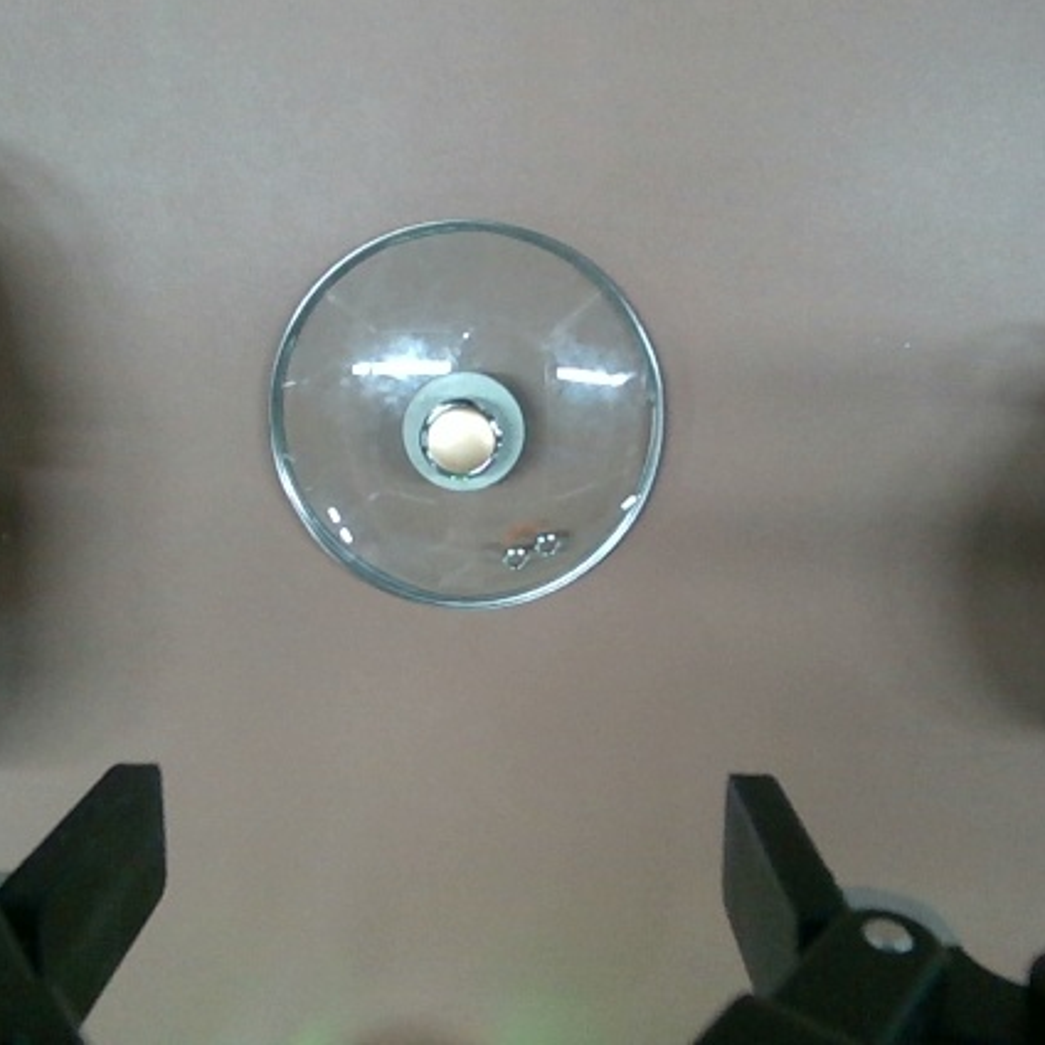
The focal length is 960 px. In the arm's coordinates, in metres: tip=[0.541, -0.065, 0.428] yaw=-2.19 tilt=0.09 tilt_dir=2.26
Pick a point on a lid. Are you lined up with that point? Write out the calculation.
Lid: at (363, 442)
Spot straight below the gripper: (503, 453)
Offset right in the image ~ -0.087 m
Offset up in the image ~ 0.002 m
Image right, in the arm's axes = (cos(yaw), sin(yaw)) = (cos(-2.19), sin(-2.19)) = (-0.580, -0.814)
Image up, in the arm's axes = (-sin(yaw), cos(yaw)) = (0.814, -0.580)
Move = offset right * image right + offset up * image up = -0.087 * (-0.580, -0.814) + 0.002 * (0.814, -0.580) = (0.052, 0.070) m
Goal = tip + move = (0.541, -0.065) + (0.052, 0.070) = (0.593, 0.005) m
Distance to move = sqrt(0.052**2 + 0.070**2) = 0.087 m
Lined up (within 0.02 m)? 0.087 >= 0.02, so no
